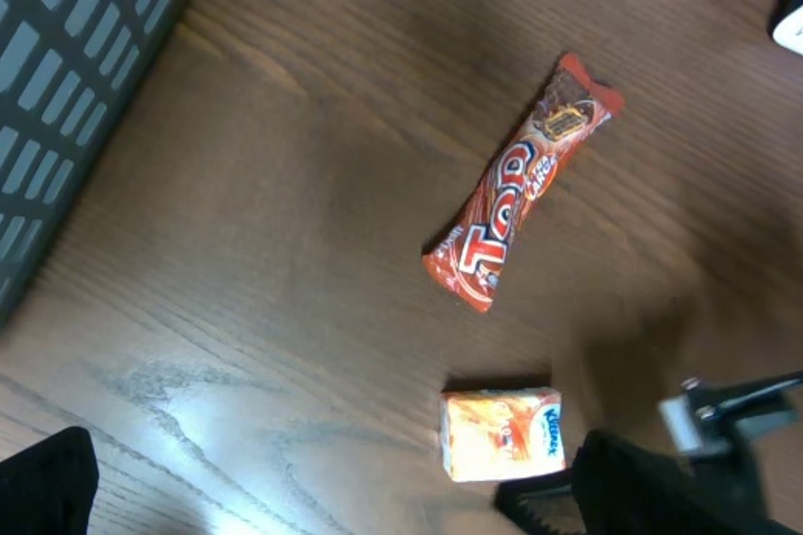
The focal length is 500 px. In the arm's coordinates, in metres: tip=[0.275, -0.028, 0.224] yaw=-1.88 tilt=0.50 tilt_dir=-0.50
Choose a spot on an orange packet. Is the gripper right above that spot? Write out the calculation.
Orange packet: at (579, 105)
Spot straight below the gripper: (294, 342)
Offset right in the picture ≈ 0.186 m
Offset up in the picture ≈ 0.158 m
Picture right, in the arm's axes = (cos(yaw), sin(yaw)) = (cos(-1.88), sin(-1.88)) = (-0.304, -0.953)
Picture up, in the arm's axes = (-sin(yaw), cos(yaw)) = (0.953, -0.304)
Move = offset right × picture right + offset up × picture up = 0.186 × (-0.304, -0.953) + 0.158 × (0.953, -0.304) = (0.094, -0.225) m
New position = tip + move = (0.275, -0.028) + (0.094, -0.225) = (0.369, -0.253) m
Distance to move = √(0.094² + (-0.225)²) = 0.244 m
Lined up (within 0.02 m)? 0.244 ≥ 0.02, so no
